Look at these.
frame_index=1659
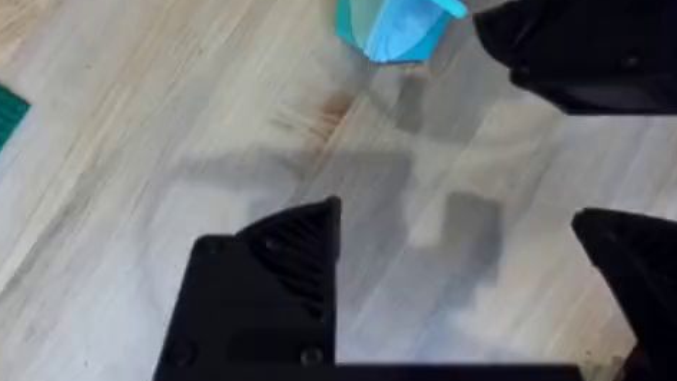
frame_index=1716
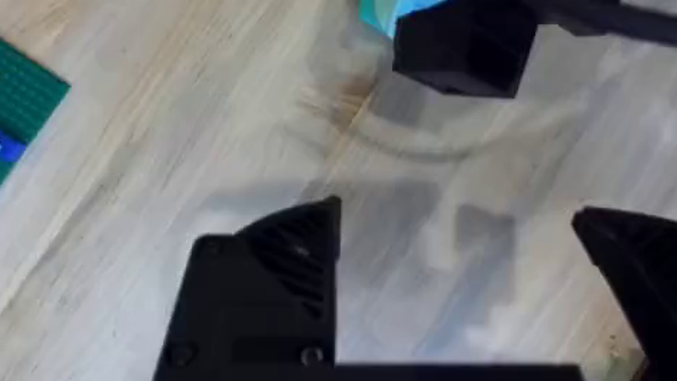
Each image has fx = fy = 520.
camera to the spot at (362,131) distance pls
0.405m.
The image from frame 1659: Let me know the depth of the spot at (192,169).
0.389m.
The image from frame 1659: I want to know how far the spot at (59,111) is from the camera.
0.386m.
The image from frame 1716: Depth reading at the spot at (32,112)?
0.400m.
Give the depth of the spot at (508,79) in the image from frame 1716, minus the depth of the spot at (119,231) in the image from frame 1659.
-0.144m.
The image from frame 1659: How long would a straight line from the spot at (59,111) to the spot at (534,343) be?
0.397m.
